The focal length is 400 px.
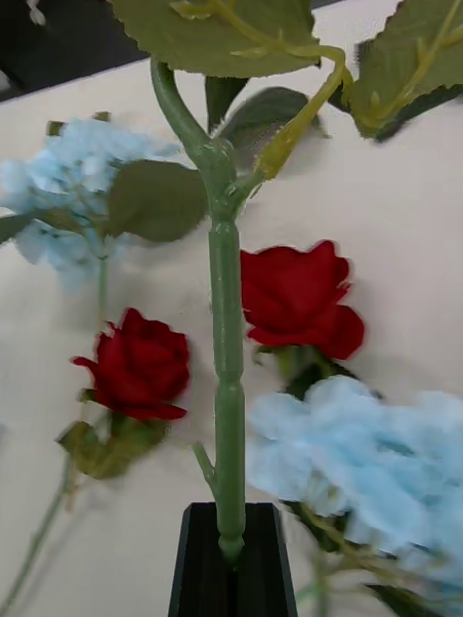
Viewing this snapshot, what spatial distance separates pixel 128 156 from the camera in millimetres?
312

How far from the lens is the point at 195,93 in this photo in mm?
404

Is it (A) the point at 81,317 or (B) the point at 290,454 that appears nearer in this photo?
(B) the point at 290,454

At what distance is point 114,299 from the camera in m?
0.369

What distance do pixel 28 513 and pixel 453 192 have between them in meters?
0.421

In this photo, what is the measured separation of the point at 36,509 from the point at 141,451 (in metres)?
0.121

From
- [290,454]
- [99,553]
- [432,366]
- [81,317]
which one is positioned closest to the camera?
[290,454]

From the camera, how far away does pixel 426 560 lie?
0.564 ft

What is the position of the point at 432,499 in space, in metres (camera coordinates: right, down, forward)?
(0.091, 0.087, 0.181)

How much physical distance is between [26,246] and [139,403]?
195 mm

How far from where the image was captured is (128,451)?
0.306 meters

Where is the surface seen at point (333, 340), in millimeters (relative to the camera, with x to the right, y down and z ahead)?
(66, 21, 262)

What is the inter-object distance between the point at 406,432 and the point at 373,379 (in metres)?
0.071

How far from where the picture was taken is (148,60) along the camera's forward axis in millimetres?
449

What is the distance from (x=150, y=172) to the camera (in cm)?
30.8

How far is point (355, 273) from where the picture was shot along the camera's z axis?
0.941ft

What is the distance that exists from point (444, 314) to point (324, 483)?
13.5 cm

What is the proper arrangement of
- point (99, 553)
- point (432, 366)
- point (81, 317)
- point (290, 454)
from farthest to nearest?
point (81, 317)
point (99, 553)
point (432, 366)
point (290, 454)

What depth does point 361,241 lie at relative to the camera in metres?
0.292

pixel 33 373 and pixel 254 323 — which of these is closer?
pixel 254 323

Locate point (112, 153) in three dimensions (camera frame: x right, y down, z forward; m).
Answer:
(-0.093, -0.121, 0.313)

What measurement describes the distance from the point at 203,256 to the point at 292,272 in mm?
122

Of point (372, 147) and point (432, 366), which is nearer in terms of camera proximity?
point (432, 366)
